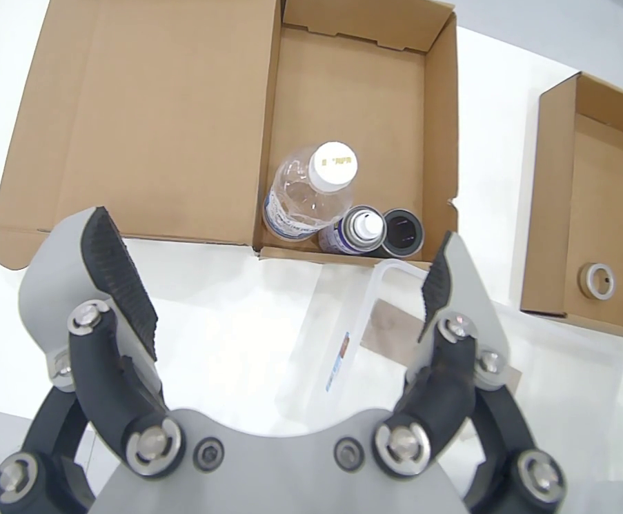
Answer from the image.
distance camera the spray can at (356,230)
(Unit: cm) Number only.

29.7

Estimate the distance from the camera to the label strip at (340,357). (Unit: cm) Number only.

38.6

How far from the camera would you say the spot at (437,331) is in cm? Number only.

9.1

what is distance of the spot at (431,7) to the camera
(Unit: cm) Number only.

36.3

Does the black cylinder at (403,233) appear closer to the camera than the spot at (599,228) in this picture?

yes

